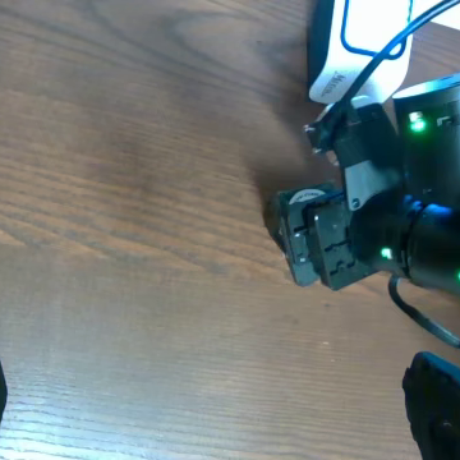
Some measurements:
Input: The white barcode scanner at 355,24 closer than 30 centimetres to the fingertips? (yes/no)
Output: No
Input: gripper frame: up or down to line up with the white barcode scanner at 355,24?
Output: Up
